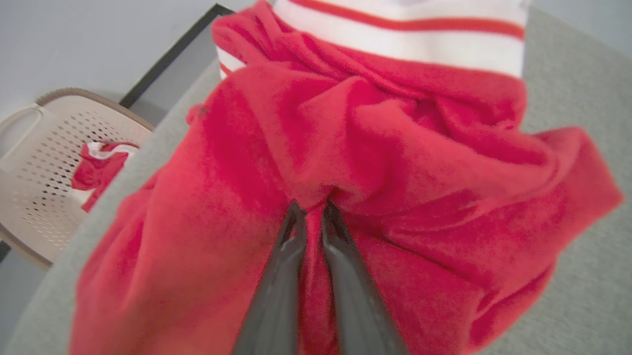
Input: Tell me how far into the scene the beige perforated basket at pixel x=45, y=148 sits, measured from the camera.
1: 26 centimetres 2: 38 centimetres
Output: 2
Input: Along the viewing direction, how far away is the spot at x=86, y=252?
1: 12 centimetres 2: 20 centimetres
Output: 1
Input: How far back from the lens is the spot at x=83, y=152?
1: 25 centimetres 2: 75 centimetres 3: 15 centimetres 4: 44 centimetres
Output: 4
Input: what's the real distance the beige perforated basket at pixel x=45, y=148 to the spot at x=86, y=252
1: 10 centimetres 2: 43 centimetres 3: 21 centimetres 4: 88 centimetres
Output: 2
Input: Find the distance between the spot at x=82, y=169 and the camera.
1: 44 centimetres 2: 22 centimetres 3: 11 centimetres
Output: 1
